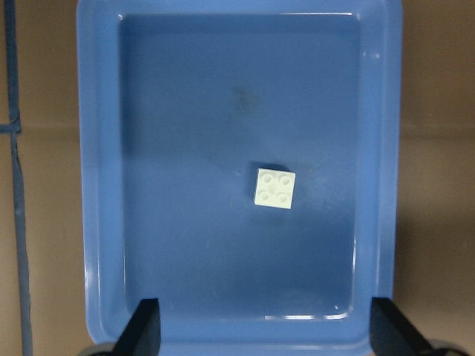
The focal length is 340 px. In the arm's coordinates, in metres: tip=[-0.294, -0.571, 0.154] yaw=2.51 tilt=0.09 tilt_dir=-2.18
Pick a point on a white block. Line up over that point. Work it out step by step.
White block: pixel (274, 187)
Going straight down, the gripper lands at: (254, 236)
Error right in the picture ≈ 0.018 m
Error up in the picture ≈ 0.047 m
Picture right, in the arm's axes = (cos(yaw), sin(yaw)) = (cos(2.51), sin(2.51)) = (-0.807, 0.590)
Picture up, in the arm's axes = (-sin(yaw), cos(yaw)) = (-0.590, -0.807)
Move = error right * picture right + error up * picture up = 0.018 * (-0.807, 0.590) + 0.047 * (-0.590, -0.807) = (-0.042, -0.027) m
New position = tip + move = (-0.294, -0.571) + (-0.042, -0.027) = (-0.336, -0.598) m
Distance to move = sqrt((-0.042)^2 + (-0.027)^2) = 0.050 m
Lined up before the move (within 0.02 m)? 0.050 >= 0.02, so no
